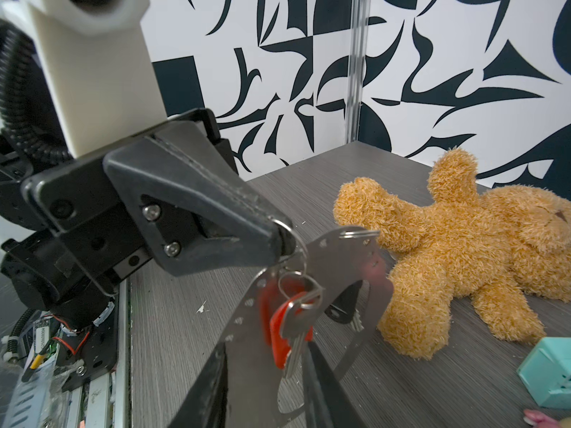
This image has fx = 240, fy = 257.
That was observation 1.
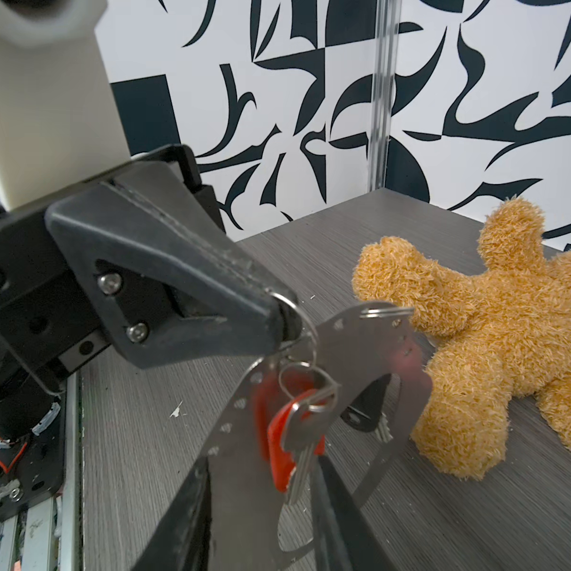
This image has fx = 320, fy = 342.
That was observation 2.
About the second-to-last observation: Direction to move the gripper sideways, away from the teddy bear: left.
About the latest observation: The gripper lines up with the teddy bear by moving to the right.
